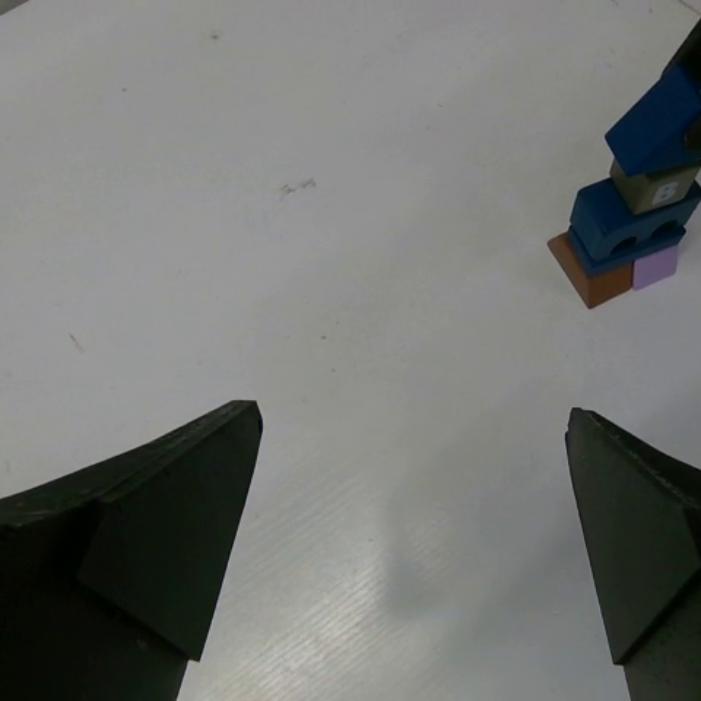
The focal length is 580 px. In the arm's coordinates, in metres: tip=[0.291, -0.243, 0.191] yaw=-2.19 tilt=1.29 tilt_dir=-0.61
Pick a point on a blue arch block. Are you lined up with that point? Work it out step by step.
Blue arch block: pixel (612, 234)
Going straight down, the gripper lands at: (436, 514)
Error right in the image ≈ 0.092 m
Error up in the image ≈ 0.129 m
Image right, in the arm's axes = (cos(yaw), sin(yaw)) = (cos(-2.19), sin(-2.19)) = (-0.580, -0.814)
Image up, in the arm's axes = (-sin(yaw), cos(yaw)) = (0.814, -0.580)
Move = error right × image right + error up × image up = 0.092 × (-0.580, -0.814) + 0.129 × (0.814, -0.580) = (0.052, -0.150) m
Goal = tip + move = (0.291, -0.243) + (0.052, -0.150) = (0.343, -0.393) m
Length of the move = √(0.052² + (-0.150)²) = 0.159 m
Lined up (within 0.02 m)? 0.159 ≥ 0.02, so no
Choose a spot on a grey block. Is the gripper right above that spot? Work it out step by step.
Grey block: pixel (652, 190)
Going straight down, the gripper lands at: (436, 514)
Error right in the image ≈ 0.106 m
Error up in the image ≈ 0.137 m
Image right, in the arm's axes = (cos(yaw), sin(yaw)) = (cos(-2.19), sin(-2.19)) = (-0.580, -0.814)
Image up, in the arm's axes = (-sin(yaw), cos(yaw)) = (0.814, -0.580)
Move = error right × image right + error up × image up = 0.106 × (-0.580, -0.814) + 0.137 × (0.814, -0.580) = (0.050, -0.166) m
Goal = tip + move = (0.291, -0.243) + (0.050, -0.166) = (0.341, -0.409) m
Length of the move = √(0.050² + (-0.166)²) = 0.173 m
Lined up (within 0.02 m)? 0.173 ≥ 0.02, so no
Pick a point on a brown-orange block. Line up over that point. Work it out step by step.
Brown-orange block: pixel (596, 288)
Going straight down, the gripper lands at: (436, 514)
Error right in the image ≈ 0.094 m
Error up in the image ≈ 0.126 m
Image right, in the arm's axes = (cos(yaw), sin(yaw)) = (cos(-2.19), sin(-2.19)) = (-0.580, -0.814)
Image up, in the arm's axes = (-sin(yaw), cos(yaw)) = (0.814, -0.580)
Move = error right × image right + error up × image up = 0.094 × (-0.580, -0.814) + 0.126 × (0.814, -0.580) = (0.048, -0.150) m
Goal = tip + move = (0.291, -0.243) + (0.048, -0.150) = (0.339, -0.393) m
Length of the move = √(0.048² + (-0.150)²) = 0.157 m
Lined up before the move (within 0.02 m)? 0.157 ≥ 0.02, so no
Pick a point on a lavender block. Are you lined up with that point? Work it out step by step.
Lavender block: pixel (652, 269)
Going straight down, the gripper lands at: (436, 514)
Error right in the image ≈ 0.129 m
Error up in the image ≈ 0.140 m
Image right, in the arm's axes = (cos(yaw), sin(yaw)) = (cos(-2.19), sin(-2.19)) = (-0.580, -0.814)
Image up, in the arm's axes = (-sin(yaw), cos(yaw)) = (0.814, -0.580)
Move = error right × image right + error up × image up = 0.129 × (-0.580, -0.814) + 0.140 × (0.814, -0.580) = (0.039, -0.186) m
Goal = tip + move = (0.291, -0.243) + (0.039, -0.186) = (0.330, -0.429) m
Length of the move = √(0.039² + (-0.186)²) = 0.190 m
Lined up (within 0.02 m)? 0.190 ≥ 0.02, so no
